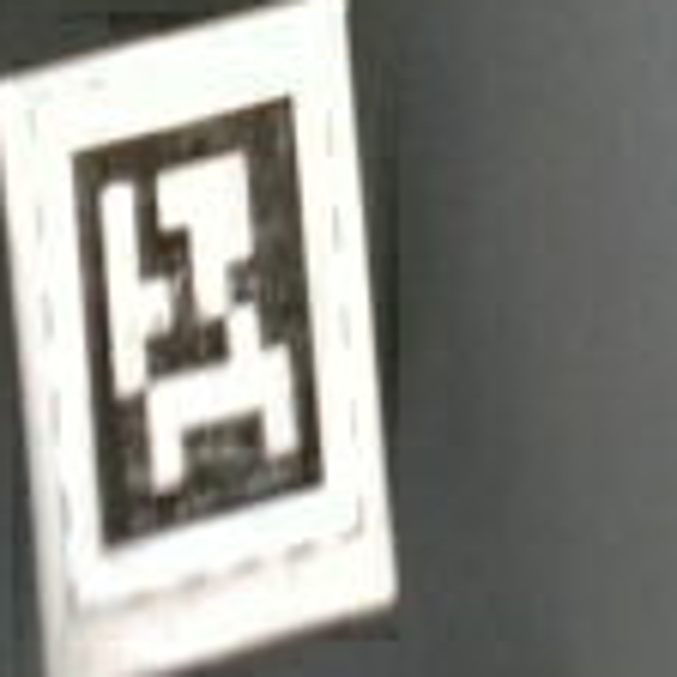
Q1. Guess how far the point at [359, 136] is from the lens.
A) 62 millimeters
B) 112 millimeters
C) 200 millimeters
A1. B)

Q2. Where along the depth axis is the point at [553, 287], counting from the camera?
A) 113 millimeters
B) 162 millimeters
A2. A)

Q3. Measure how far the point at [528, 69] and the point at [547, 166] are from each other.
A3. 7 millimeters

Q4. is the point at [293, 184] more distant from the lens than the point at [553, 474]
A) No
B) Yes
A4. A)

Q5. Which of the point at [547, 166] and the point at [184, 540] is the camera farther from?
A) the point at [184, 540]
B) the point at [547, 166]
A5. B)

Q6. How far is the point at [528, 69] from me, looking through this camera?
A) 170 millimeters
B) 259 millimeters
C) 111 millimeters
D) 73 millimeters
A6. C)

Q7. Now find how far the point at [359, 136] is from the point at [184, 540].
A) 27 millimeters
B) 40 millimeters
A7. B)

